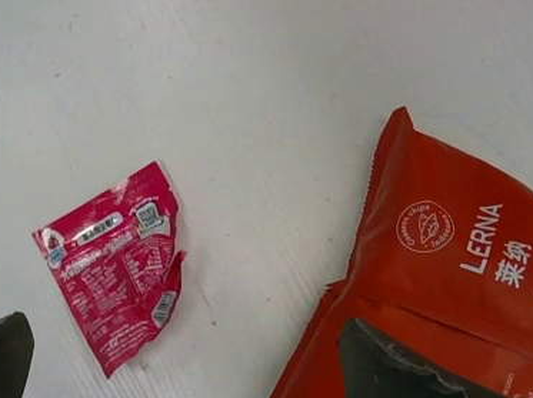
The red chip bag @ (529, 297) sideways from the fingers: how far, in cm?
14.1 cm to the right to line up with the red chip bag @ (529, 297).

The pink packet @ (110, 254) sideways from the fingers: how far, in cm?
5.2 cm to the left to line up with the pink packet @ (110, 254).

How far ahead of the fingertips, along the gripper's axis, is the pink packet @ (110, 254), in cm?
Looks like 13.6 cm.

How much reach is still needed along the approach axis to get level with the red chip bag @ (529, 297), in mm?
About 57 mm along the axis.

